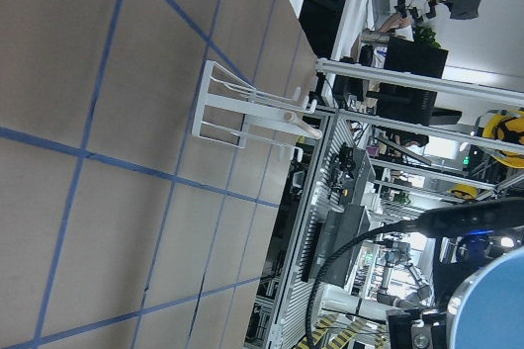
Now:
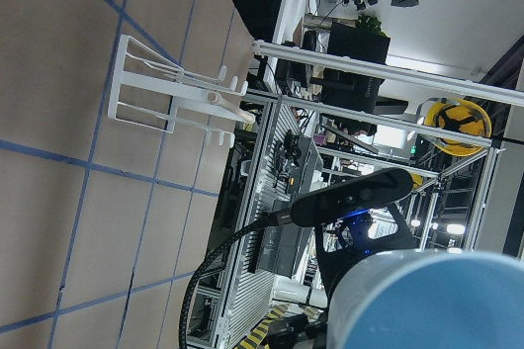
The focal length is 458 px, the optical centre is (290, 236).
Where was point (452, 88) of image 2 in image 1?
[513, 101]
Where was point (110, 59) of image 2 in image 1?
[196, 83]
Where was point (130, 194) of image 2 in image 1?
[205, 204]
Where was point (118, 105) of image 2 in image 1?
[201, 124]
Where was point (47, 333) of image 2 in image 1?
[133, 330]
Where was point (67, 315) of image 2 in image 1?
[149, 315]
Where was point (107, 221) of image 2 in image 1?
[185, 230]
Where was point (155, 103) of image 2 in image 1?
[230, 121]
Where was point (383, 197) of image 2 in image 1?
moved
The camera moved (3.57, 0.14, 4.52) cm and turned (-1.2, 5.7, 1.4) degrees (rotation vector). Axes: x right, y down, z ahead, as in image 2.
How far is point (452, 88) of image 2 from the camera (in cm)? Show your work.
Match in image 1: (513, 101)
Lens distortion: small
Corrected for the turn = (513, 101) rotated by (1.2, -5.7, -1.4) degrees = (457, 92)
Shift in x = 457 - 452 = 5 px, too small to triangulate
Depth by eye: about 138.8 cm
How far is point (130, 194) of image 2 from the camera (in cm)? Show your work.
Match in image 1: (205, 204)
Lens distortion: small
Corrected for the turn = (205, 204) rotated by (1.2, -5.7, -1.4) degrees = (156, 196)
Shift in x = 156 - 130 = 26 px
Pixels from centre = 156 - 290 = -134 px
Depth = (focal length * move right - pixels from centre * move ahead) / shift = (458 * 3.57 - (-134) * 4.52) / 26 = (1635.06 - (-605.68)) / 26 = 2240.74 / 26 = 86.2 cm
